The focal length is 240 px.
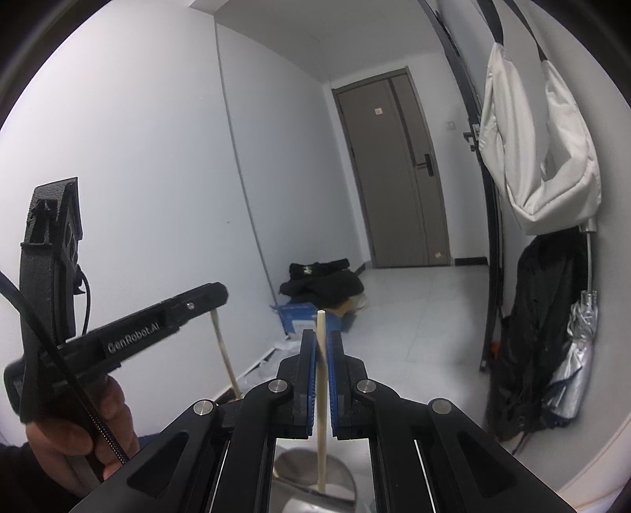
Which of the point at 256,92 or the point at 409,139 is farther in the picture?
the point at 409,139

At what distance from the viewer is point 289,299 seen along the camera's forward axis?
4.957ft

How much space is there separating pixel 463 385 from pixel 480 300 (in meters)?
0.819

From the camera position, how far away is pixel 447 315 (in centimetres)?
140.5

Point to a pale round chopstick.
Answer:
(322, 403)

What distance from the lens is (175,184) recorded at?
0.891 metres

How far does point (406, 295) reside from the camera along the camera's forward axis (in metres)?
1.830

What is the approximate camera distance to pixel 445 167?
1.861m

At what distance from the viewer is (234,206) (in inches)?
46.80

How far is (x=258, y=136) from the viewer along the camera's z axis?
1.333 metres

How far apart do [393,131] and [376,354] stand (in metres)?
1.975

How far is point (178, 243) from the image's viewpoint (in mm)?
923

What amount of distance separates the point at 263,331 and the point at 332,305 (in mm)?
422

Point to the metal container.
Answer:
(312, 480)

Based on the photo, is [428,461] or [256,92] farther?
[256,92]

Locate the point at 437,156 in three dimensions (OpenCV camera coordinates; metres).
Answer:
(1.054, -1.072, 1.860)

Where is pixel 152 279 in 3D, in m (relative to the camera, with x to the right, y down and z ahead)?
(-0.688, 0.023, 0.813)

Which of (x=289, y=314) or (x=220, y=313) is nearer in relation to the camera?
(x=220, y=313)

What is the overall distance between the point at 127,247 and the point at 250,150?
0.909 meters
